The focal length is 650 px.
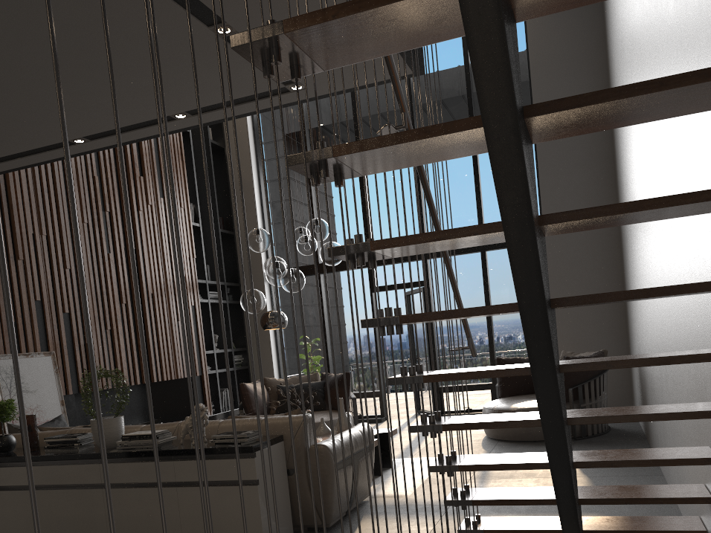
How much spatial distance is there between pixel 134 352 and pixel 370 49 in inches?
261

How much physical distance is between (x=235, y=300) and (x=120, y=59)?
7507mm

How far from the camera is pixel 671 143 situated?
3.33 metres

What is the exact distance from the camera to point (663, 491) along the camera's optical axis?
2.80 meters

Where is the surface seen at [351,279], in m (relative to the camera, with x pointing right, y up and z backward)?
(-0.06, -0.22, -10.19)

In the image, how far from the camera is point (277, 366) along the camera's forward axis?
10380 millimetres

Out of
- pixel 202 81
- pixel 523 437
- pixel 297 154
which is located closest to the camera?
pixel 297 154

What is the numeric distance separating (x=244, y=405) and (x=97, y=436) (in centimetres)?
362

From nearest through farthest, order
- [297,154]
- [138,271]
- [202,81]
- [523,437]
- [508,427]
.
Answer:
[297,154], [508,427], [202,81], [523,437], [138,271]

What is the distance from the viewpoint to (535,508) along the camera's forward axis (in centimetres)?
423

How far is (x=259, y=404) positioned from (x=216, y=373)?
1756 millimetres

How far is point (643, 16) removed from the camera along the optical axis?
427cm

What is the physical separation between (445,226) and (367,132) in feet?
6.19

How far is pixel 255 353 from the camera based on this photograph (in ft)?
34.0

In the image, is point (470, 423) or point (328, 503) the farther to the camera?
point (328, 503)

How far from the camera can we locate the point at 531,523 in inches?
126

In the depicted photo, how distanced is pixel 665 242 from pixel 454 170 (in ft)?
19.9

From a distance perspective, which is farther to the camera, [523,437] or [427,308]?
[523,437]

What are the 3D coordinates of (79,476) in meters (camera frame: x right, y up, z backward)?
(-1.83, -1.38, -4.16)

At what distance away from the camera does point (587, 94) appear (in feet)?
5.17

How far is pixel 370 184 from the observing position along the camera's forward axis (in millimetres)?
10192

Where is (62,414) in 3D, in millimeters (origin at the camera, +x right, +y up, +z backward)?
(-2781, -1392, -6057)

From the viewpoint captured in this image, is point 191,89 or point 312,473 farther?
point 312,473
